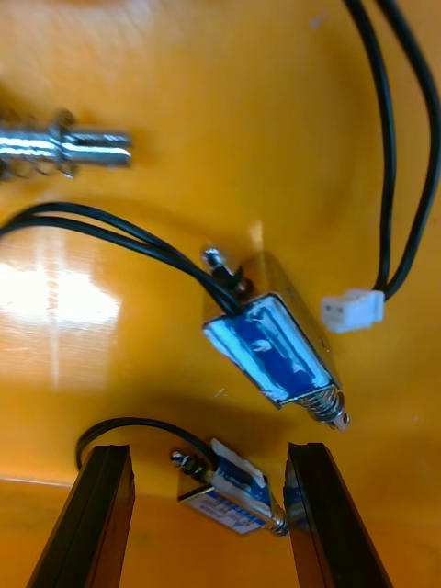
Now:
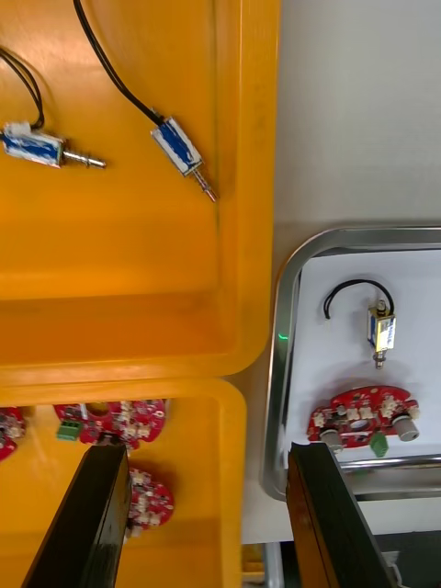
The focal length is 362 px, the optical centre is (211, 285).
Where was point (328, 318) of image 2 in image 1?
out of view
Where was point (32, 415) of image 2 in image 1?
out of view
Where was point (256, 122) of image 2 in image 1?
out of view
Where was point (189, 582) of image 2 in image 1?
out of view
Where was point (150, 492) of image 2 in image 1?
out of view
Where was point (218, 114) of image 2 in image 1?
out of view
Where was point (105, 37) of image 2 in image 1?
out of view
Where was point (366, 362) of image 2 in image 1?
out of view
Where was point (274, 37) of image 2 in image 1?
out of view
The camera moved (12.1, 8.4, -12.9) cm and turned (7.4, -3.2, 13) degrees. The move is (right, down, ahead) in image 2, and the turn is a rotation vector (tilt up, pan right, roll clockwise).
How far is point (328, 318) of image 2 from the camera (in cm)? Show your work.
Same point in image 1: out of view, so can't triangulate
Depth ≈ 26.1 cm
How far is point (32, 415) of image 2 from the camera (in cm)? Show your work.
Same point in image 1: out of view, so can't triangulate
Depth ≈ 29.2 cm
